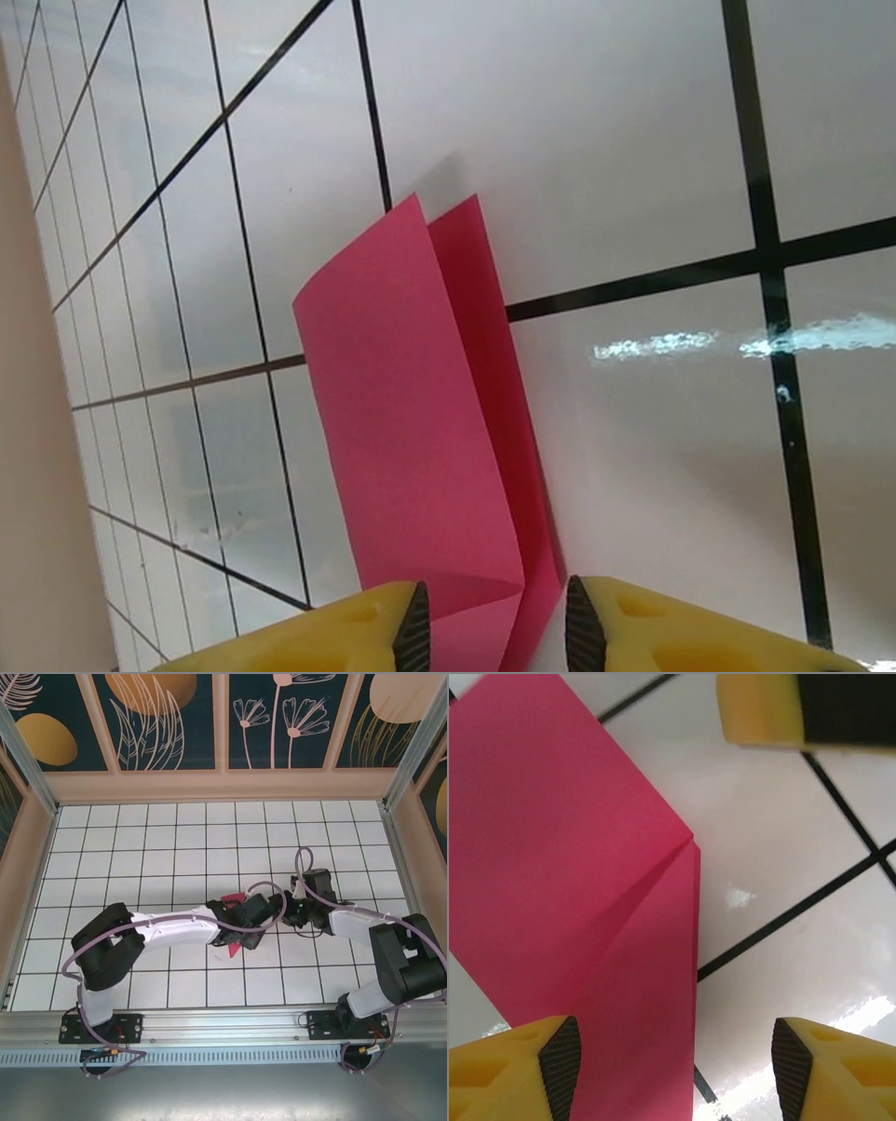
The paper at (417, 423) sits seventy-six millimetres from the gripper's fingertips.
